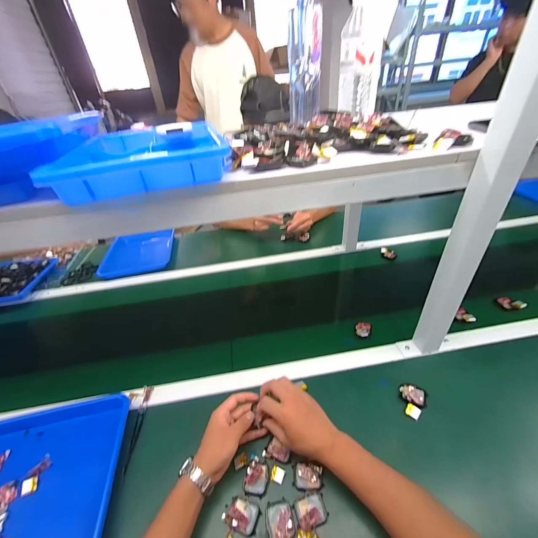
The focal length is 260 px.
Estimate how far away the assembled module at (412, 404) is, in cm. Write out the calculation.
Opposite edges: (412, 384), (412, 419)
Actual size ≈ 6.8 cm
Apparent size = 419 - 384 = 35 px
Distance = focal length · actual size / apparent size = 260 · 6.8 / 35 = 50.5 cm
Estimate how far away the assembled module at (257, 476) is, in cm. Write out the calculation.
Opposite edges: (257, 456), (248, 495)
Actual size ≈ 6.3 cm
Apparent size = √((257 - 248)² + (495 - 456)²) = 40 px
Distance = focal length · actual size / apparent size = 260 · 6.3 / 40 = 41.0 cm
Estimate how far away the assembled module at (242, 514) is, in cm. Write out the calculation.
Opposite edges: (248, 498), (233, 531)
Actual size ≈ 5.3 cm
Apparent size = √((248 - 233)² + (531 - 498)²) = 36 px
Distance = focal length · actual size / apparent size = 260 · 5.3 / 36 = 38.3 cm
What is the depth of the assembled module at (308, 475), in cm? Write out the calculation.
Opposite edges: (308, 462), (308, 490)
Actual size ≈ 4.5 cm
Apparent size = 490 - 462 = 28 px
Distance = focal length · actual size / apparent size = 260 · 4.5 / 28 = 41.8 cm
